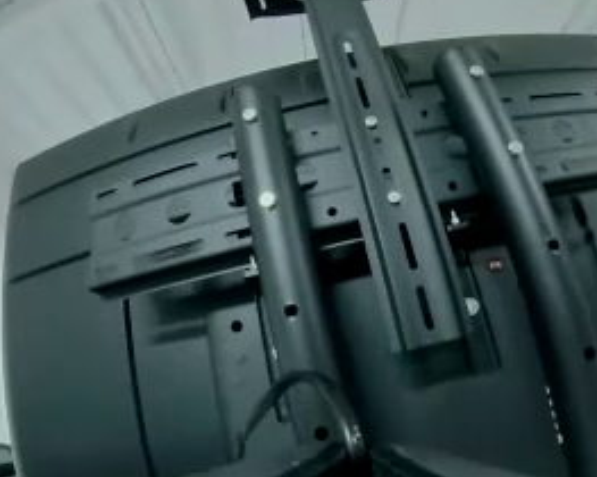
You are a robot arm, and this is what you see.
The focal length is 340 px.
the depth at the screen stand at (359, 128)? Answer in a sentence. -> From the look of it, the screen stand at (359, 128) is 34 centimeters from the camera.
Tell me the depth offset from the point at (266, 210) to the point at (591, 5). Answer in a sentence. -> Depth-wise, the point at (591, 5) exceeds the point at (266, 210) by 119 centimeters.
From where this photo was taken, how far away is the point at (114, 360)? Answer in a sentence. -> From where the picture was taken, the point at (114, 360) is about 40 centimeters away.
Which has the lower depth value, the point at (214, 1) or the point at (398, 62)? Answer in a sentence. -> Between the point at (214, 1) and the point at (398, 62), the one more in the foreground is the point at (398, 62).
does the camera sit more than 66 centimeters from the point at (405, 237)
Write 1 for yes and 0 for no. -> 0
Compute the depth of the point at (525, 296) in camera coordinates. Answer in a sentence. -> Looking through the camera, the point at (525, 296) is about 24 centimeters away.
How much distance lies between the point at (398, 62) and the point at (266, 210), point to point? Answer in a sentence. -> As the crow flies, the point at (398, 62) to the point at (266, 210) is 38 centimeters.
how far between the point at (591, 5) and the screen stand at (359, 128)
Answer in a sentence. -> Measured in 3D, the distance from the point at (591, 5) to the screen stand at (359, 128) is 247 centimeters.
